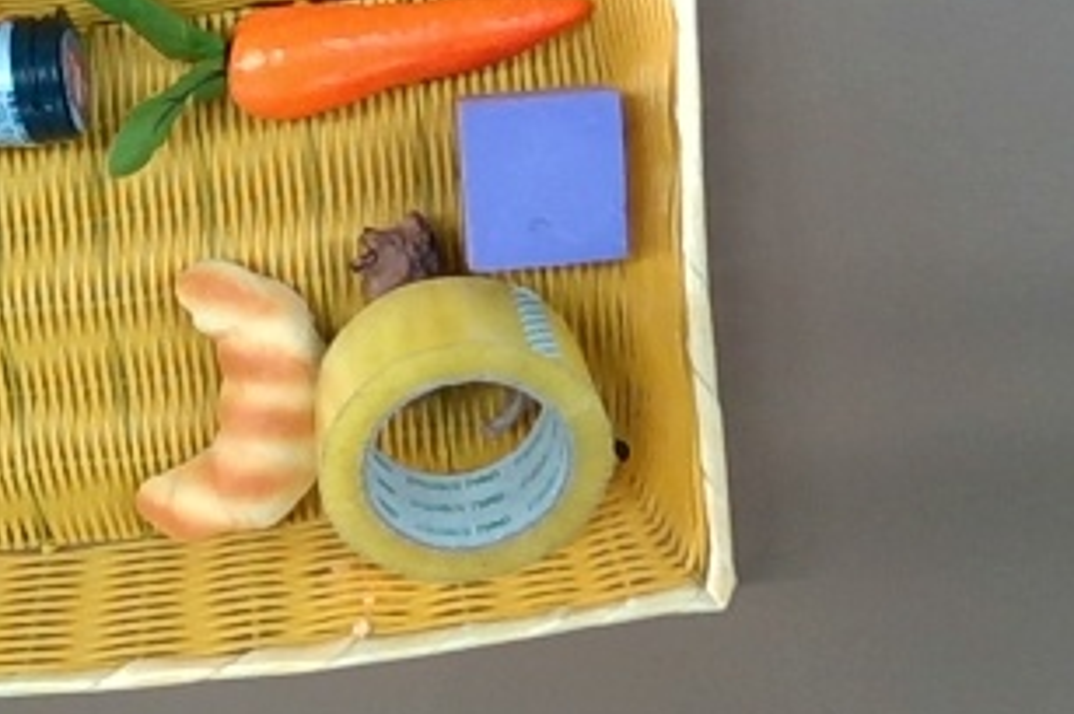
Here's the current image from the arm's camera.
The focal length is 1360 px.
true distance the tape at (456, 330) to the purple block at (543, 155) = 72 mm
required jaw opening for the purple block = 59 mm
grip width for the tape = 108 mm
